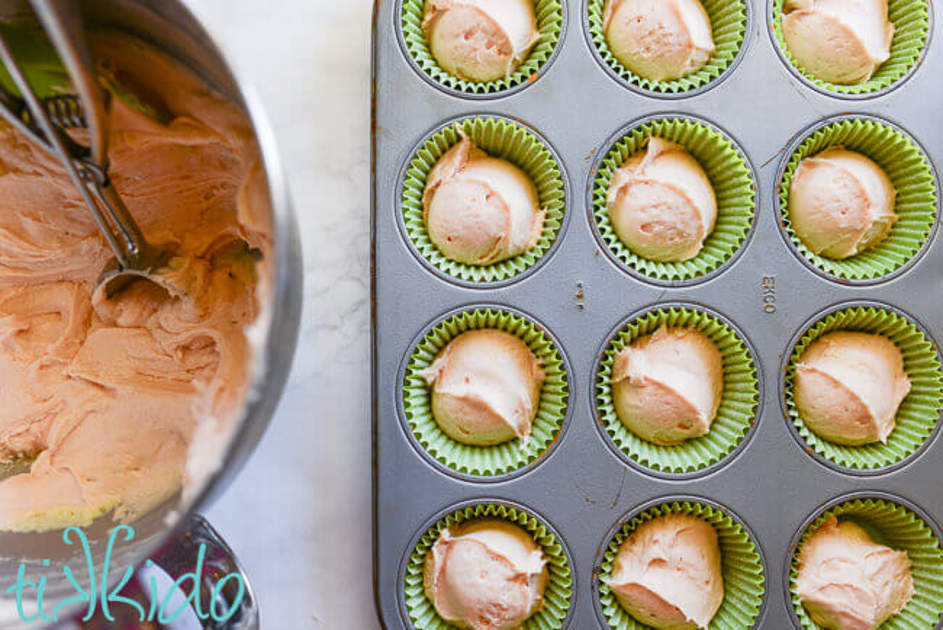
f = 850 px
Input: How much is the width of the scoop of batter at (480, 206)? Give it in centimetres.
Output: 4.7
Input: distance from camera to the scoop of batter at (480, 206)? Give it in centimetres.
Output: 35.0
